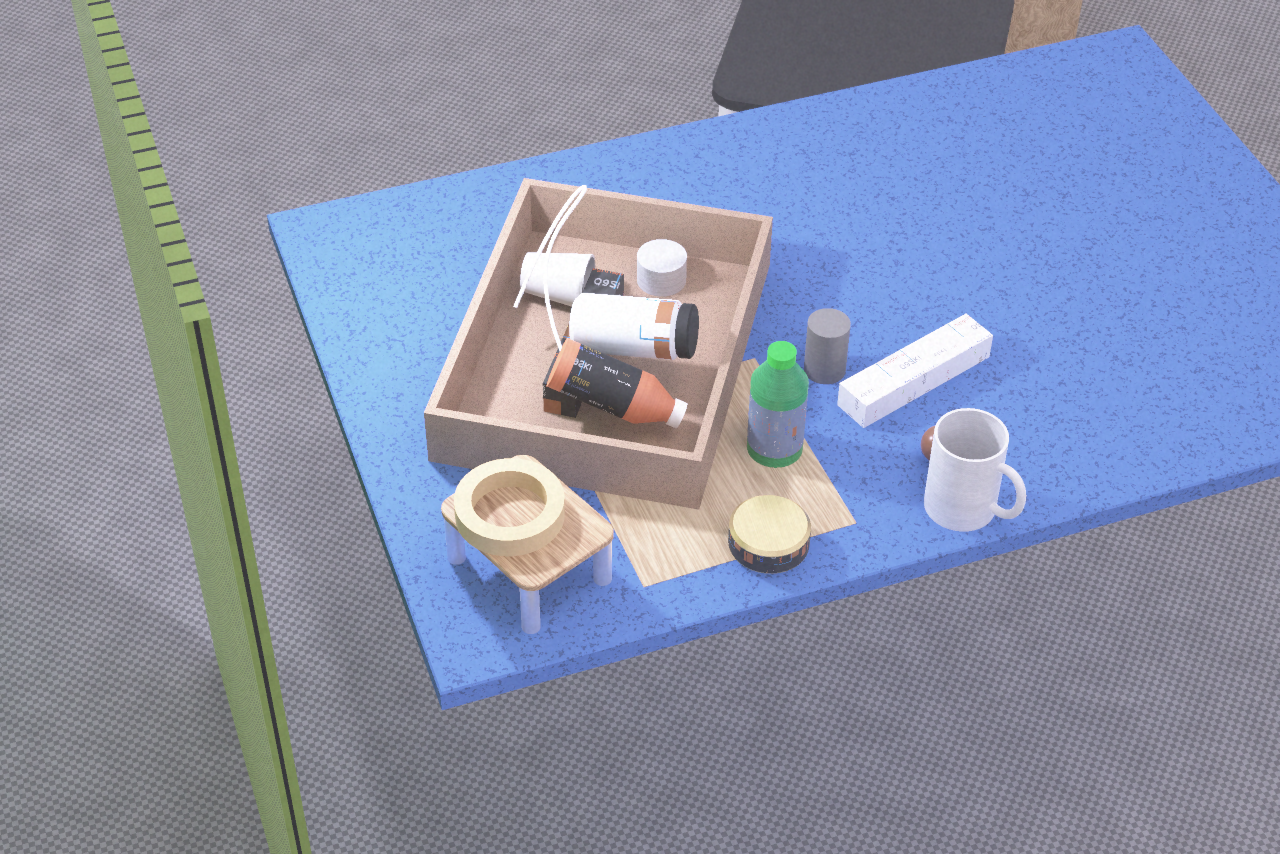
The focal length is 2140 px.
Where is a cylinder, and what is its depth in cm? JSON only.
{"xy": [661, 267], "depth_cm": 247.3}
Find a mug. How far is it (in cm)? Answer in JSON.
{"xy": [969, 471], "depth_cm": 218.3}
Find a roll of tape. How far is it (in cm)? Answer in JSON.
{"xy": [516, 535], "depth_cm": 210.7}
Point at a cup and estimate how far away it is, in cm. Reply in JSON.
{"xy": [560, 275], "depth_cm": 243.7}
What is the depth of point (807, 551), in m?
2.216
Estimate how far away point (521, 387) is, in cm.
238.8
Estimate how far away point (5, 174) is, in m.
3.928
